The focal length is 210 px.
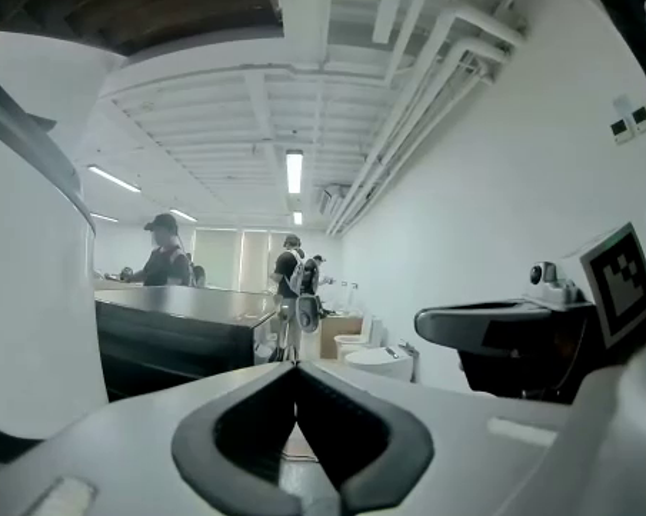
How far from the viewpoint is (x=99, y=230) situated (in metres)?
3.325

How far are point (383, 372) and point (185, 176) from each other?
4.081m

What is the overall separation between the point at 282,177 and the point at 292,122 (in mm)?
1124

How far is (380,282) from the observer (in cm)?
312.0

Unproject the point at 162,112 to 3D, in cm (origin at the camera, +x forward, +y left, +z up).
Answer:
(169.2, 169.5, 161.2)

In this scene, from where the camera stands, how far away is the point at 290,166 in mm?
2484

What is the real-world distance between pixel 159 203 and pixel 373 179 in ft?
13.417

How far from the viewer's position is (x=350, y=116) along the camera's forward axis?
204.9 centimetres

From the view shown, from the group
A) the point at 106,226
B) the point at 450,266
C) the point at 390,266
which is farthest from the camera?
the point at 106,226

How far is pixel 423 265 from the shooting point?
2.086 m

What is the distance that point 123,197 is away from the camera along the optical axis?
3.278 m

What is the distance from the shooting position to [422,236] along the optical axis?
2.145 m

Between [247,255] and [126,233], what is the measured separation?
278.3 centimetres

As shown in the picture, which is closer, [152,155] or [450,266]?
[450,266]

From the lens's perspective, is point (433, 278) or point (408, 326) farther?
point (408, 326)

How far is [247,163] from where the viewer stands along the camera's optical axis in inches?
120.19

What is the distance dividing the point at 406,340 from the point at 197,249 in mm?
4372

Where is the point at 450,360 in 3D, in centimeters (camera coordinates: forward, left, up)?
(150.9, -102.4, -80.2)

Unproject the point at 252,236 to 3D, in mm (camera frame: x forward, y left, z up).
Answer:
(4527, 1541, 475)

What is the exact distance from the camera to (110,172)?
2.503 meters

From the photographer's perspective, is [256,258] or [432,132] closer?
[432,132]

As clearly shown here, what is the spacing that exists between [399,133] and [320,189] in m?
2.331

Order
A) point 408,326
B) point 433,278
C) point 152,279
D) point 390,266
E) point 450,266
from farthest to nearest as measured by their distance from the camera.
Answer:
1. point 390,266
2. point 408,326
3. point 433,278
4. point 450,266
5. point 152,279
